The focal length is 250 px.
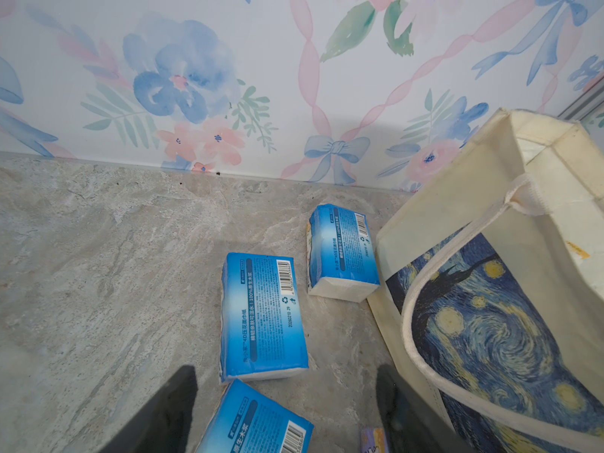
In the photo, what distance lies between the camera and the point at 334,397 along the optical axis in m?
0.325

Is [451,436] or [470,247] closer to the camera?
[451,436]

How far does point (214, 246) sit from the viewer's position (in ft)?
1.264

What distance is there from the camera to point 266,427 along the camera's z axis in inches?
8.91

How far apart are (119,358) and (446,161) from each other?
0.738 meters

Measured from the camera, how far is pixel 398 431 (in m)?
0.079

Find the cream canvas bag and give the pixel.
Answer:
(480, 234)

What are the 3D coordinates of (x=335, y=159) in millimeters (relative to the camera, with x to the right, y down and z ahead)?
(71, -135, 554)

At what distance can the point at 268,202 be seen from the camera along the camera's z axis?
47.4 cm

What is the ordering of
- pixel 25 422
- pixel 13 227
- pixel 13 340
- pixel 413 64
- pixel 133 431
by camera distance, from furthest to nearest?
pixel 413 64 > pixel 13 227 > pixel 13 340 > pixel 25 422 > pixel 133 431

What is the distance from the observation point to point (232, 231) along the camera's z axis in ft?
1.353

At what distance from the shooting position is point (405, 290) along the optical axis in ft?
1.141

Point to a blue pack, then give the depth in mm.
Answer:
[255,423], 225 mm

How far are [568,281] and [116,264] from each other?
45.4 centimetres

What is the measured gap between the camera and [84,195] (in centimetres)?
35.7

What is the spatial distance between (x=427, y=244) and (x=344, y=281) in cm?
11.5

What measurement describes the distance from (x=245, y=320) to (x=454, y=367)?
236 millimetres

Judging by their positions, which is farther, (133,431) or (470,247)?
(470,247)

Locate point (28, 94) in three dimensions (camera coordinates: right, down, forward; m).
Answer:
(-0.375, -0.170, 0.327)
